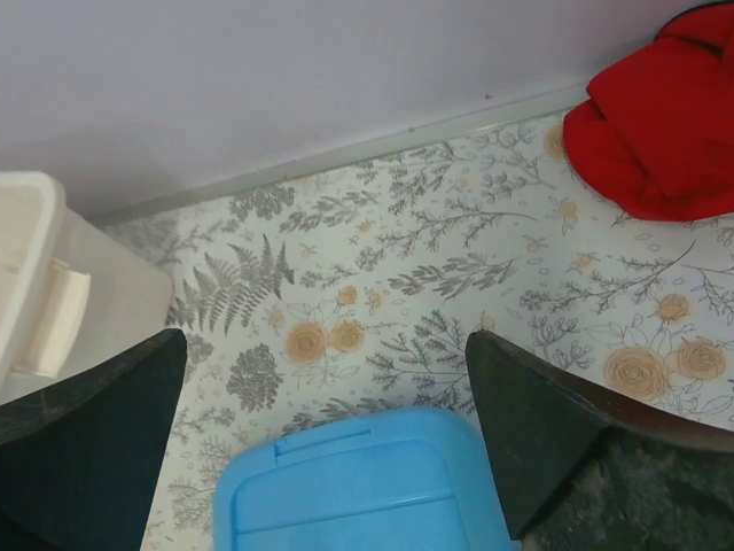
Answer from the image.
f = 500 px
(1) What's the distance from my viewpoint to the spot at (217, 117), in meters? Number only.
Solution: 0.479
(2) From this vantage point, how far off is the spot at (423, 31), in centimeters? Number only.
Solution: 41.0
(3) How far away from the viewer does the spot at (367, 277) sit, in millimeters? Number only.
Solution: 457
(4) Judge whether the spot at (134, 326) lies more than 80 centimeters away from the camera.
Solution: nope
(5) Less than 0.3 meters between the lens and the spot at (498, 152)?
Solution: nope
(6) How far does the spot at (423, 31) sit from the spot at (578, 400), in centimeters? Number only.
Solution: 38.7
